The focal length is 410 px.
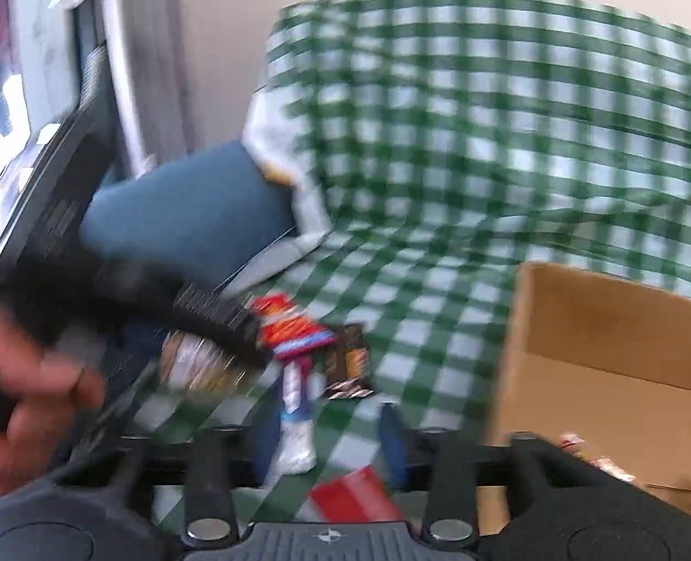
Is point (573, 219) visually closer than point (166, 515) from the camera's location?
No

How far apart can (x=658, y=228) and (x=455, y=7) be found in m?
0.45

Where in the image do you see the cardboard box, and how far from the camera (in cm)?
(609, 386), 33.5 cm

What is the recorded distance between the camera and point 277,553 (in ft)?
0.16

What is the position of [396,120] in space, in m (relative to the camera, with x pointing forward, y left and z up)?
(0.574, -0.076, 0.237)

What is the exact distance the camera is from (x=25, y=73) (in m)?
0.76

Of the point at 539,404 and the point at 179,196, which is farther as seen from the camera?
the point at 179,196

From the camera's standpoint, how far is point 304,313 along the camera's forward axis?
0.49 m

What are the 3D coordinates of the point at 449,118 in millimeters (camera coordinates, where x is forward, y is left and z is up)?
(540, -148, 232)

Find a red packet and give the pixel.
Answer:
[357, 498]

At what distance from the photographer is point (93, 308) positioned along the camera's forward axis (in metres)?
0.16

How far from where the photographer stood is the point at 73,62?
700mm

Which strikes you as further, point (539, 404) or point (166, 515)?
point (539, 404)

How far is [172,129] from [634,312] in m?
1.01

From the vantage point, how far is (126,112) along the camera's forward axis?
70.3 centimetres

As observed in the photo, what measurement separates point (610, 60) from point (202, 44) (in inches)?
34.94

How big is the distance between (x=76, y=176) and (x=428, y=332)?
39.1cm

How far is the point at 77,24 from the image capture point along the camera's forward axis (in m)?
0.63

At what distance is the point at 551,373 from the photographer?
357 millimetres
